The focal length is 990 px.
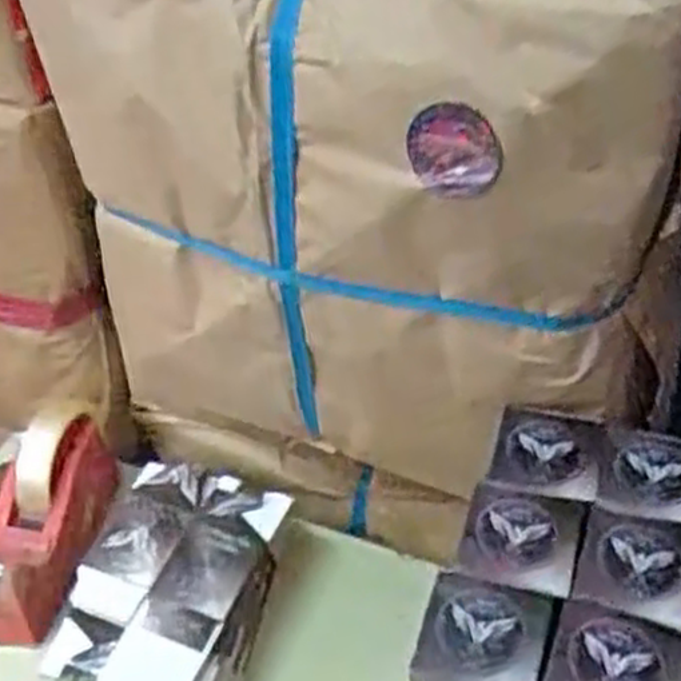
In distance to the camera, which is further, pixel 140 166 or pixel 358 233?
pixel 140 166

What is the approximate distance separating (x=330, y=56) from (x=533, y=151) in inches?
4.40

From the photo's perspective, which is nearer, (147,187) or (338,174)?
(338,174)

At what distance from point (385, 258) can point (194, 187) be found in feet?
0.433

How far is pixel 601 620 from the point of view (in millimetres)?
498

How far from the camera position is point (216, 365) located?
2.302 feet

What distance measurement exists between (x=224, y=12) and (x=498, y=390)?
0.268 m

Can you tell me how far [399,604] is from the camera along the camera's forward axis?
0.729m

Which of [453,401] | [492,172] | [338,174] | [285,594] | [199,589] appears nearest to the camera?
[492,172]

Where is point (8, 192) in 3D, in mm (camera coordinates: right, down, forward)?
(-239, -106, 700)

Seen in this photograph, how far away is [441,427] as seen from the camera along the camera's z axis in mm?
633

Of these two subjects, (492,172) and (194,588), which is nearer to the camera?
(492,172)

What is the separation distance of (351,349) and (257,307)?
0.226 feet

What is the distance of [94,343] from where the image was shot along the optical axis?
779 mm

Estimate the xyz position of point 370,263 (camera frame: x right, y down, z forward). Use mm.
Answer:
(17, -44, 559)

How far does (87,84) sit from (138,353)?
0.220m

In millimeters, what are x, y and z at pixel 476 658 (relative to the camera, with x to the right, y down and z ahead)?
(65, 151, 490)

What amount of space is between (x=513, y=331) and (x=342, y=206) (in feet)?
0.393

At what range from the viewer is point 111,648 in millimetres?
674

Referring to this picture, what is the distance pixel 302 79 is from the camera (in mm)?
508

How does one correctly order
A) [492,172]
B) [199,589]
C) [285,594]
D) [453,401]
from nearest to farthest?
[492,172] → [453,401] → [199,589] → [285,594]

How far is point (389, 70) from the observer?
0.479m

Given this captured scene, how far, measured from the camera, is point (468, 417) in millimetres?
617
